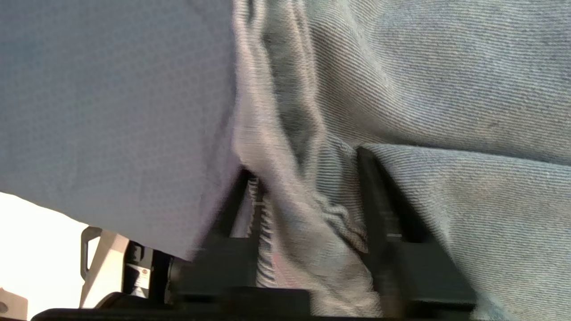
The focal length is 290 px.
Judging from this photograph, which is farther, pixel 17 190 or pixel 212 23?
pixel 17 190

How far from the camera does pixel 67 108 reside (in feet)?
0.761

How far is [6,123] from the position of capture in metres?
0.250

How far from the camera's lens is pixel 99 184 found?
0.245m

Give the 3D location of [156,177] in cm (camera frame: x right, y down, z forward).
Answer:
(-10.6, 1.3, 23.0)

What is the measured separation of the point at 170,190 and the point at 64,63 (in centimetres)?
12.6

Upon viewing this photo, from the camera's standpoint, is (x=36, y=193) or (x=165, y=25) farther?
(x=36, y=193)

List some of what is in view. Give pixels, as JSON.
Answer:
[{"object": "shorts", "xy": [446, 89]}]

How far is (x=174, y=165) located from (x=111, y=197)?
74mm

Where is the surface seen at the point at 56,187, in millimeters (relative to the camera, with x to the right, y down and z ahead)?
(-212, 25, 259)

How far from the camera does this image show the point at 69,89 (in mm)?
224

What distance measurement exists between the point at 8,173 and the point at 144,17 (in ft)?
0.698

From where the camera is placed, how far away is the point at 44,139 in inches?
9.70

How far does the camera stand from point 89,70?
0.215 meters

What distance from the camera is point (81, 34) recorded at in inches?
8.18

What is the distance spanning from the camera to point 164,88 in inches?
8.11

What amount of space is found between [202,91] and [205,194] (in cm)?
8.0
